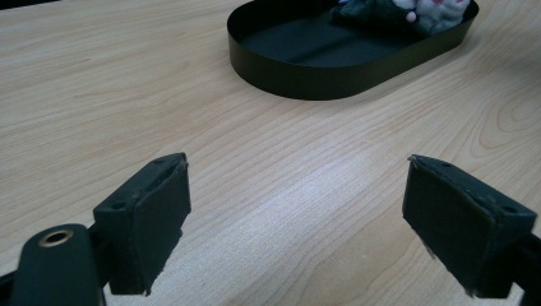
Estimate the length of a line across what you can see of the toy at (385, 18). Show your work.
Real span ≈ 13.4 cm
Edges: (331, 18), (461, 18)
Span in pixels = 461 − 331 = 130 px
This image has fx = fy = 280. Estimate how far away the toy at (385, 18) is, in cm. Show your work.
Distance from the camera = focal length × real span / span in pixels = 280 × 13.4 / 130 = 28.9 cm
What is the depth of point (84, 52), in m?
0.27
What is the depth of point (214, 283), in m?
0.13
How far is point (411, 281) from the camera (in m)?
0.13
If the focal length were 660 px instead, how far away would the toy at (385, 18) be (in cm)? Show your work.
Distance from the camera = focal length × real span / span in pixels = 660 × 13.4 / 130 = 68.0 cm
